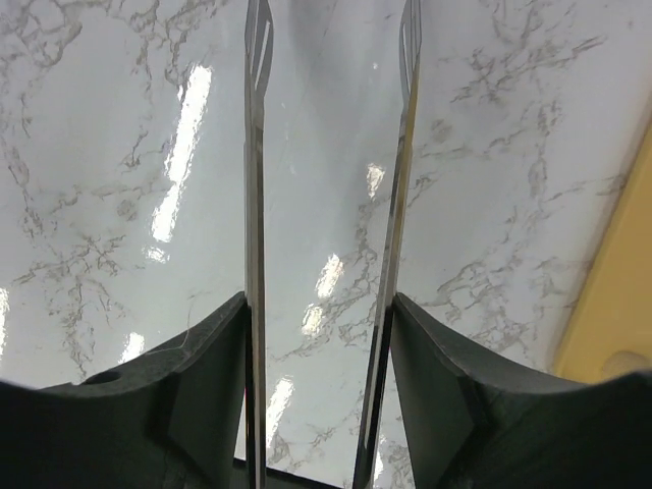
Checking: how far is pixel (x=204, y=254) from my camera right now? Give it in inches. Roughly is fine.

10

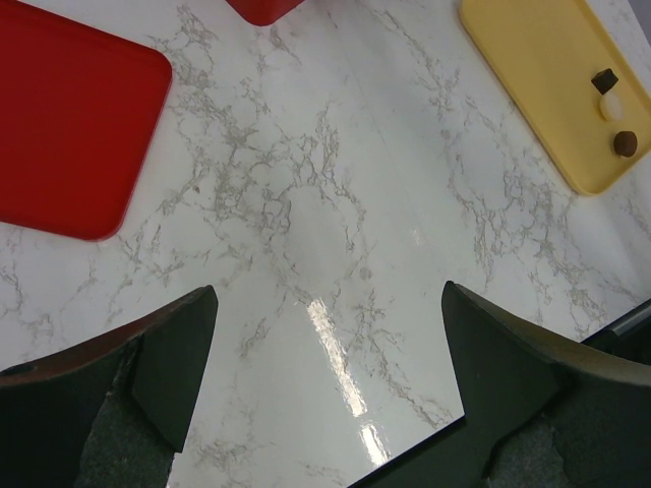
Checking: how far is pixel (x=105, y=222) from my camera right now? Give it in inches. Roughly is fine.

13

